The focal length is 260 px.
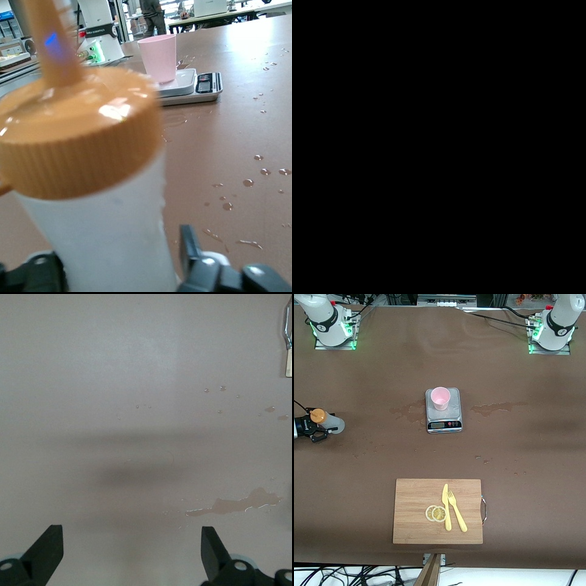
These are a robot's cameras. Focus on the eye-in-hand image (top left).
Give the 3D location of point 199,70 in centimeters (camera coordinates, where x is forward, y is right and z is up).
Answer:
(70.1, 14.7, 20.6)

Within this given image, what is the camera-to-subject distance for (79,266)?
100 millimetres

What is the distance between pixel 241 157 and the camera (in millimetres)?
310

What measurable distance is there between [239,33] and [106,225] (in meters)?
1.237

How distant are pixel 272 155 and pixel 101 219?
0.271m

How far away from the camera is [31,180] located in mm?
75

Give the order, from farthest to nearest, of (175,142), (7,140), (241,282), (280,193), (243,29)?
1. (243,29)
2. (175,142)
3. (280,193)
4. (241,282)
5. (7,140)

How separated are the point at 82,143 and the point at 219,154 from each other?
0.277m

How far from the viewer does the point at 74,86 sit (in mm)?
83

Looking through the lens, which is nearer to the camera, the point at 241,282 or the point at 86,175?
the point at 86,175

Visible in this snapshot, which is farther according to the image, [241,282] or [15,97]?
[241,282]

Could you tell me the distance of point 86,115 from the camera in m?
0.074

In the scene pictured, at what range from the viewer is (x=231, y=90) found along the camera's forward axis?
51.7cm

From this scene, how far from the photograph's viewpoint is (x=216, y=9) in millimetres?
2568

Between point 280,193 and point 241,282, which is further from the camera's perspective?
point 280,193

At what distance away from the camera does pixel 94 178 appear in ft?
0.252

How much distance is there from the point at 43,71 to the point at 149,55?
0.438m

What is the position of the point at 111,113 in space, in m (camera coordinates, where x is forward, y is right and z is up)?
(0.075, -0.010, 0.009)

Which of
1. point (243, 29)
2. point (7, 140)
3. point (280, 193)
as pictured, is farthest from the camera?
point (243, 29)

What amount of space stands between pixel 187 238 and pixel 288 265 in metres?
0.099

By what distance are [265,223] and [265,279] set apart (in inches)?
5.27

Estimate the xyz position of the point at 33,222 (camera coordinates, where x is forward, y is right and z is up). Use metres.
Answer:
(0.280, -0.121, -0.082)

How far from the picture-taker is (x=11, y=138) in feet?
0.237
